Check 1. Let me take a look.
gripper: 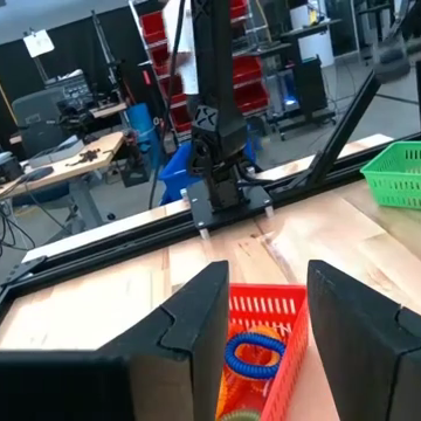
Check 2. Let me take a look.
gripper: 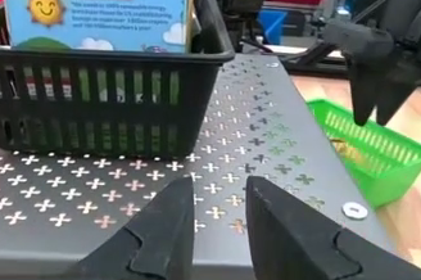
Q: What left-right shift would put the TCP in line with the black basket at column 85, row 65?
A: Measured left/right from the fingertips, the black basket at column 85, row 65 sits 1.9 in to the left.
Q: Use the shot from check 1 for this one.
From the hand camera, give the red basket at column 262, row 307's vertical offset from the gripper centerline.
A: In the gripper frame, the vertical correction needed to align with the red basket at column 262, row 307 is 5.6 in down.
